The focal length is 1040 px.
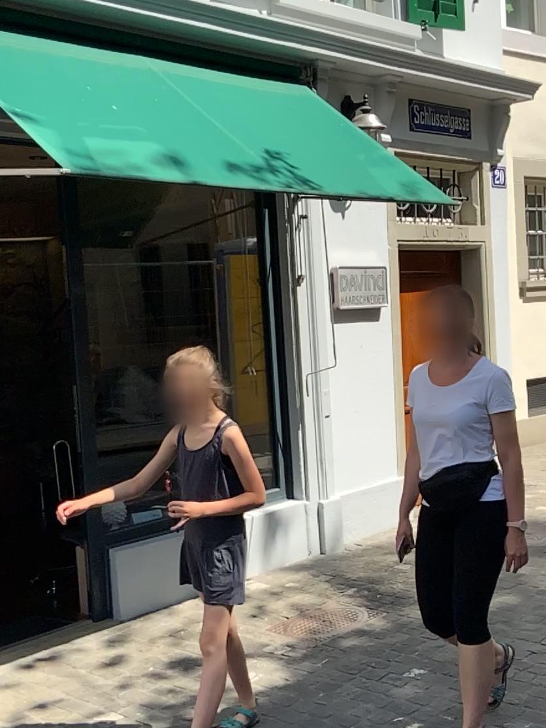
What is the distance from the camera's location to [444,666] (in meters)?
4.40

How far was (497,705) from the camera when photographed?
3934 millimetres

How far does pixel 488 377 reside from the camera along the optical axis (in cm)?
361

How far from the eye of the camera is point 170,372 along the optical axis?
360 cm

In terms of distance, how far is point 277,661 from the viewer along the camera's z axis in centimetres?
453

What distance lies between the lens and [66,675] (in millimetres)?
4635

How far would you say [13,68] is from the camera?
179 inches

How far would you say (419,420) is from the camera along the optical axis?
141 inches

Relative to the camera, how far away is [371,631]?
4.86 meters
